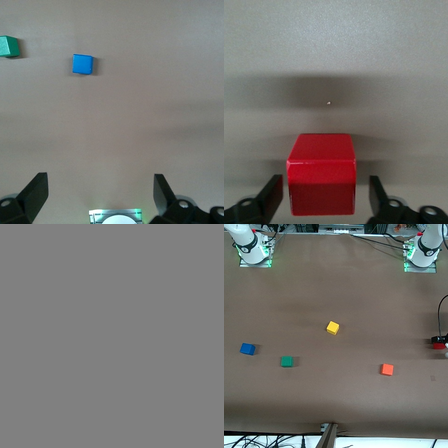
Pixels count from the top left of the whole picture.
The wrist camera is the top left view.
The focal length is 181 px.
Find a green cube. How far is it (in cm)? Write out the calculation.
Location: (4, 46)
Endpoints: (3, 35), (5, 56)
Size in the image = √((5 − 3)² + (56 − 35)²) = 21 px
True size ≈ 5.4 cm
Distance = focal length × true size / size in the image = 181 × 5.4 / 21 = 46.5 cm
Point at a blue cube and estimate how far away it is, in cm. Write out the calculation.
Location: (83, 64)
Endpoints: (72, 63), (93, 65)
Size in the image = √((93 − 72)² + (65 − 63)²) = 21 px
True size ≈ 5.7 cm
Distance = focal length × true size / size in the image = 181 × 5.7 / 21 = 49.1 cm
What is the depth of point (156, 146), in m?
0.60
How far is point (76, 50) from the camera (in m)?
0.53
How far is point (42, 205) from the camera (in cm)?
13.7
